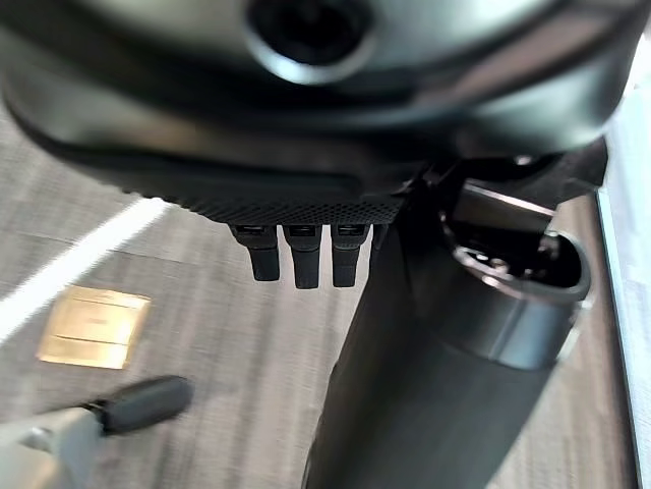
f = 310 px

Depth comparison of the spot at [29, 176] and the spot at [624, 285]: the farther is the spot at [624, 285].
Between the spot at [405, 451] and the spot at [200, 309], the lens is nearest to the spot at [405, 451].
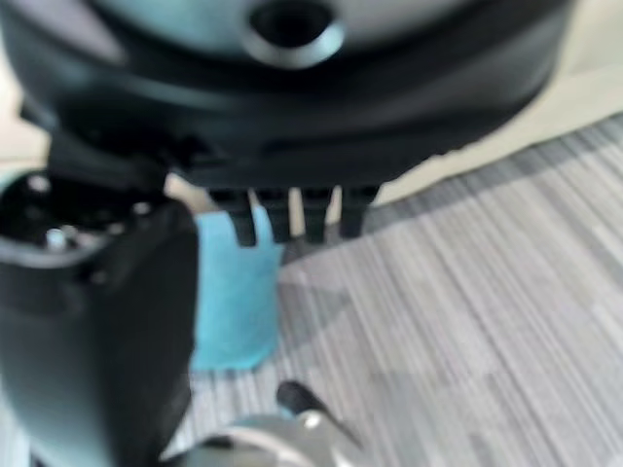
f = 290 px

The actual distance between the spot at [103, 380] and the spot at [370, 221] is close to 0.656 m.
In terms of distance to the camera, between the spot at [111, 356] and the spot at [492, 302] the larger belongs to the spot at [492, 302].
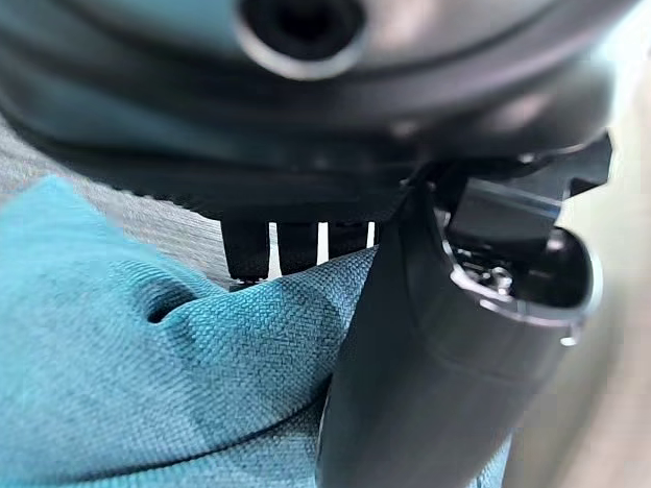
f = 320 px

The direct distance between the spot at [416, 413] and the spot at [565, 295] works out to 0.044 m.
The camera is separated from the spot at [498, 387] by 0.070 m.
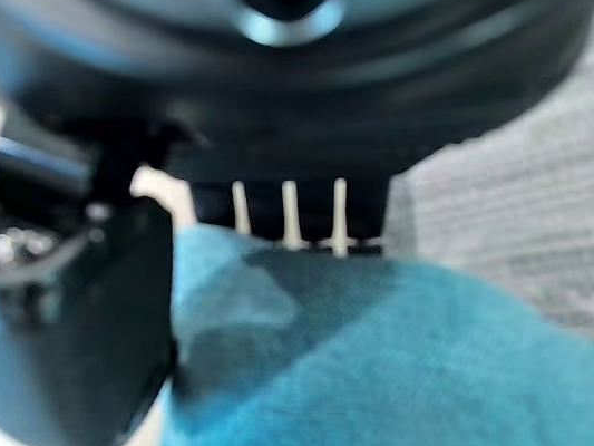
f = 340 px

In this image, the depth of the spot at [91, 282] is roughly 0.063 m.
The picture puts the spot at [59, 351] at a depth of 0.066 m.
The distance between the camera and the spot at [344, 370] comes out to 0.106 m.
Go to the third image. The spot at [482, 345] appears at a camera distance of 0.065 m.
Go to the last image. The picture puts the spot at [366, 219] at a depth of 0.120 m.
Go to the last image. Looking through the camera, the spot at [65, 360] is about 0.067 m away.
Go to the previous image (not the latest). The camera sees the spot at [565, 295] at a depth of 0.063 m.
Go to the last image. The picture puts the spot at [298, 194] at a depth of 0.106 m.
